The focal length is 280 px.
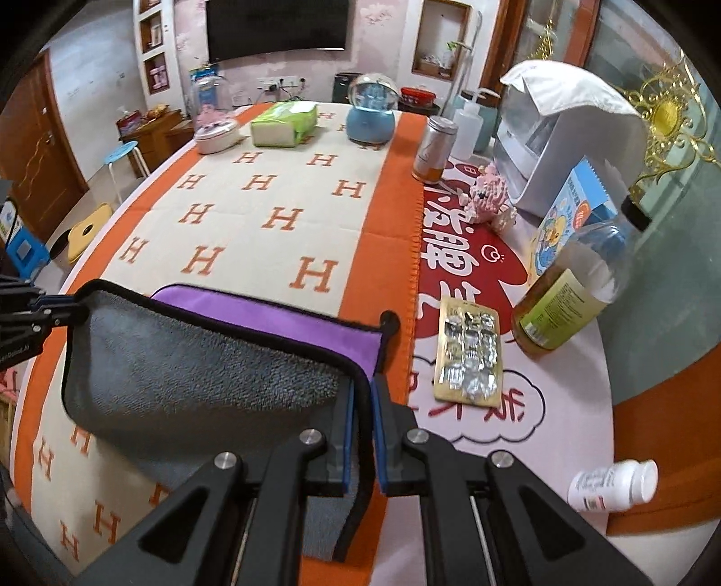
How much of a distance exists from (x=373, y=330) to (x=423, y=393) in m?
0.075

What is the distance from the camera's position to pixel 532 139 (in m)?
0.324

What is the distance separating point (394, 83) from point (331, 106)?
306 millimetres

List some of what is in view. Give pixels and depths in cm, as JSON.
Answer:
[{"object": "towel", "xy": [198, 370], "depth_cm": 13.4}, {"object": "blister pack", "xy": [469, 352], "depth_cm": 25.8}]

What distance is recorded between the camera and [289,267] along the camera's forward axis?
0.994ft

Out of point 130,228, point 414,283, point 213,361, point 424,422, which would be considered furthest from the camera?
point 130,228

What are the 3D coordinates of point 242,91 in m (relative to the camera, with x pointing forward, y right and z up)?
(1.513, -0.942, 1.727)

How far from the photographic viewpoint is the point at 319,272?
302 mm

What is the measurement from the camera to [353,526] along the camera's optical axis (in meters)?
0.106

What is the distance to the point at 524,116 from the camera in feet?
1.134

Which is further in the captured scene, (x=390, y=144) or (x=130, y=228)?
(x=390, y=144)

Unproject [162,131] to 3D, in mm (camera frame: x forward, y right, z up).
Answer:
(1414, -1591, 1430)

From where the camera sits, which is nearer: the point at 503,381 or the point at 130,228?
the point at 503,381

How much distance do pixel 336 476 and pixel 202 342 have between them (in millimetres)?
113

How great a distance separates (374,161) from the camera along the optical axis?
1.464 ft

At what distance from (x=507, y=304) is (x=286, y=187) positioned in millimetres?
355

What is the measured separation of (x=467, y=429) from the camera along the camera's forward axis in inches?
8.84

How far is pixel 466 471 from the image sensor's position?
0.064 meters
